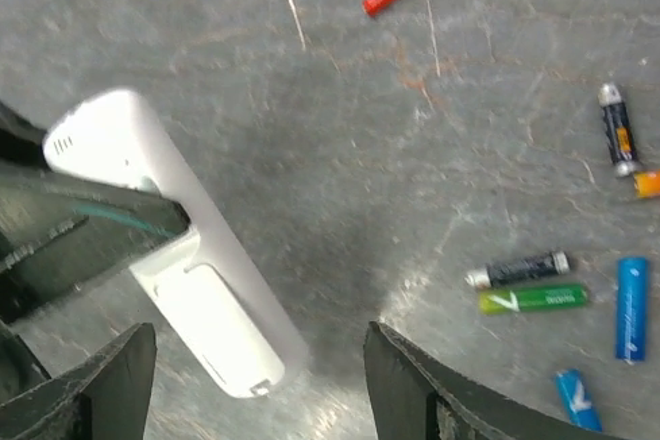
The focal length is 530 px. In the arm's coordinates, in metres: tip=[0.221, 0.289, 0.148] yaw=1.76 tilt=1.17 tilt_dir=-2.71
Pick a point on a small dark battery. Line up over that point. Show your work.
Small dark battery: pixel (616, 123)
Going straight down, the gripper lands at: (393, 357)
Gap right in the image ≈ 0.109 m
Gap up in the image ≈ 0.096 m
Image right, in the arm's axes = (cos(yaw), sin(yaw)) = (cos(1.76), sin(1.76)) = (-0.188, 0.982)
Image up, in the arm's axes = (-sin(yaw), cos(yaw)) = (-0.982, -0.188)
Move = gap right × image right + gap up × image up = 0.109 × (-0.188, 0.982) + 0.096 × (-0.982, -0.188) = (-0.115, 0.089) m
Target = tip + move = (0.221, 0.289) + (-0.115, 0.089) = (0.106, 0.378) m
Length of the move = √((-0.115)² + 0.089²) = 0.145 m
Lined up before moving (within 0.02 m)? 0.145 ≥ 0.02, so no
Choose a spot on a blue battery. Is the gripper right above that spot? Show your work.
Blue battery: pixel (632, 308)
Going straight down, the gripper lands at: (393, 357)
Gap right in the image ≈ 0.104 m
Gap up in the image ≈ 0.015 m
Image right, in the arm's axes = (cos(yaw), sin(yaw)) = (cos(1.76), sin(1.76)) = (-0.188, 0.982)
Image up, in the arm's axes = (-sin(yaw), cos(yaw)) = (-0.982, -0.188)
Move = gap right × image right + gap up × image up = 0.104 × (-0.188, 0.982) + 0.015 × (-0.982, -0.188) = (-0.034, 0.099) m
Target = tip + move = (0.221, 0.289) + (-0.034, 0.099) = (0.187, 0.388) m
Length of the move = √((-0.034)² + 0.099²) = 0.105 m
Lined up (within 0.02 m)? 0.105 ≥ 0.02, so no
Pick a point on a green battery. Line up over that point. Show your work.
Green battery: pixel (535, 298)
Going straight down, the gripper lands at: (393, 357)
Gap right in the image ≈ 0.068 m
Gap up in the image ≈ 0.023 m
Image right, in the arm's axes = (cos(yaw), sin(yaw)) = (cos(1.76), sin(1.76)) = (-0.188, 0.982)
Image up, in the arm's axes = (-sin(yaw), cos(yaw)) = (-0.982, -0.188)
Move = gap right × image right + gap up × image up = 0.068 × (-0.188, 0.982) + 0.023 × (-0.982, -0.188) = (-0.035, 0.062) m
Target = tip + move = (0.221, 0.289) + (-0.035, 0.062) = (0.186, 0.351) m
Length of the move = √((-0.035)² + 0.062²) = 0.071 m
Lined up before moving (within 0.02 m)? 0.071 ≥ 0.02, so no
